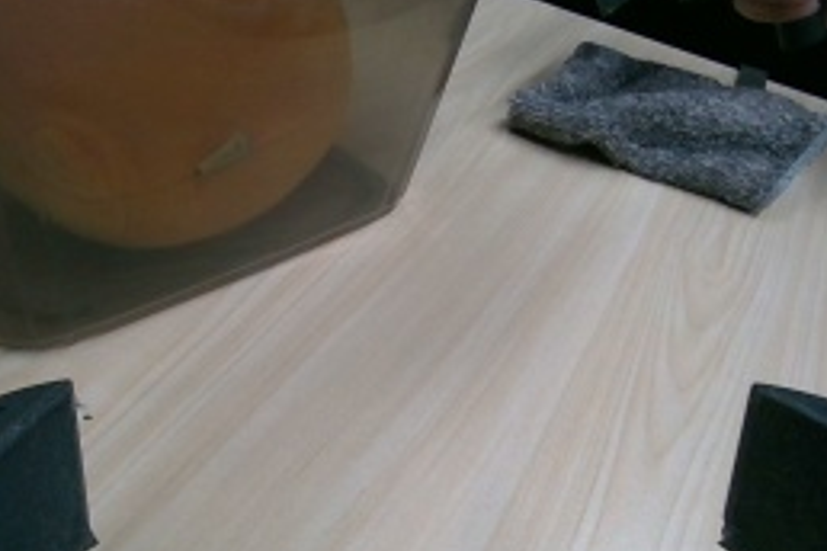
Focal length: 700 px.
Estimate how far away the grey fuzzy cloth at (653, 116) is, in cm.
38.3
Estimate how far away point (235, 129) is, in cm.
21.7
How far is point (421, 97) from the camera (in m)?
0.275
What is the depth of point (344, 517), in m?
0.203
